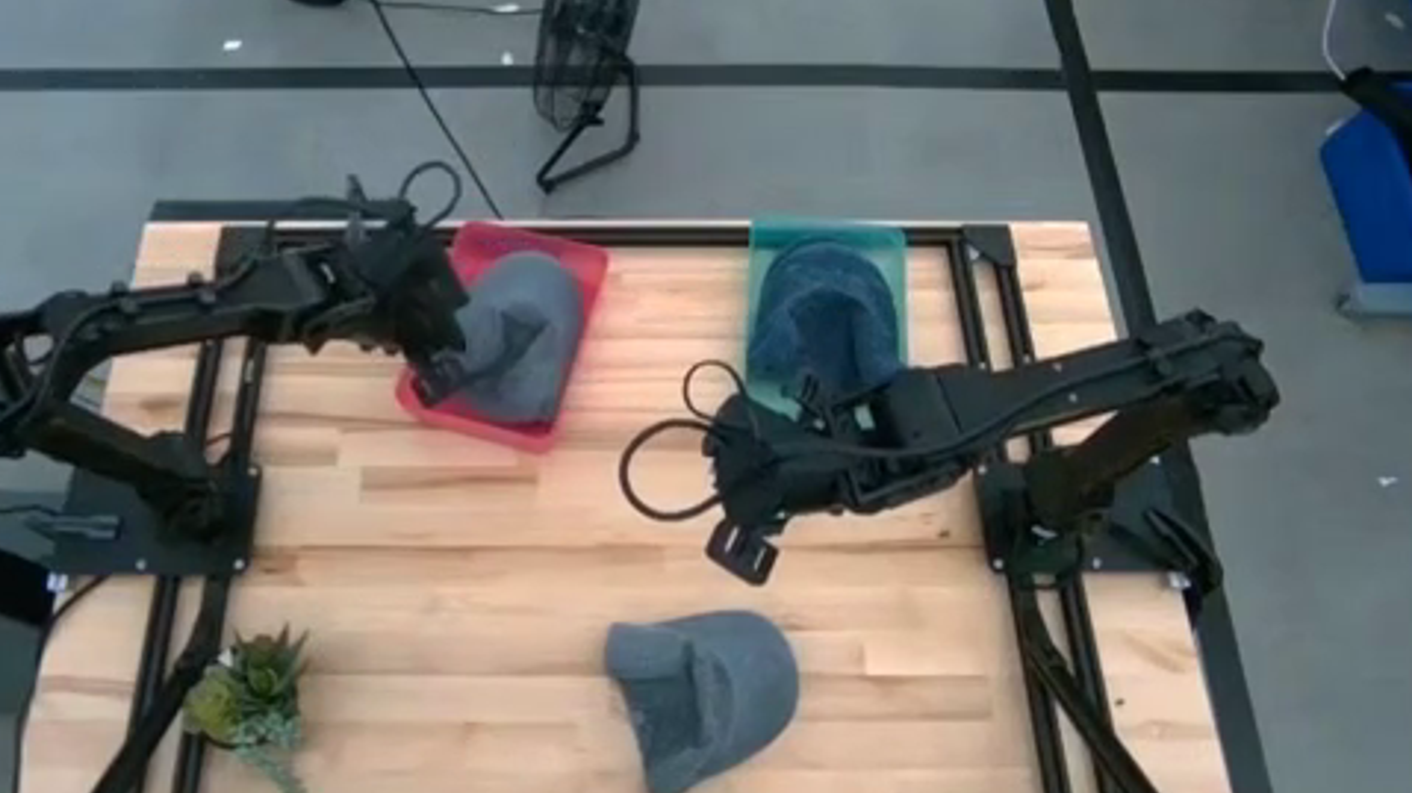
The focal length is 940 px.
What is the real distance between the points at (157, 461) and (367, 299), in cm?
25.7
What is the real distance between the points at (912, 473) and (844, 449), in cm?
4.6
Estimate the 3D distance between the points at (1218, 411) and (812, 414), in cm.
28.6
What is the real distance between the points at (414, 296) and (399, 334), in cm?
4.1
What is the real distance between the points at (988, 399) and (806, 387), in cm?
18.3
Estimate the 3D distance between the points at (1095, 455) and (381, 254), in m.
0.663
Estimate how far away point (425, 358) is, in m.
0.966
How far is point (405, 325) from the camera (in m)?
0.928
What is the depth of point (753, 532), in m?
0.737
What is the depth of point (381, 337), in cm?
91.5
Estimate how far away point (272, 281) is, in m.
0.798
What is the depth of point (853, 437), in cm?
63.3
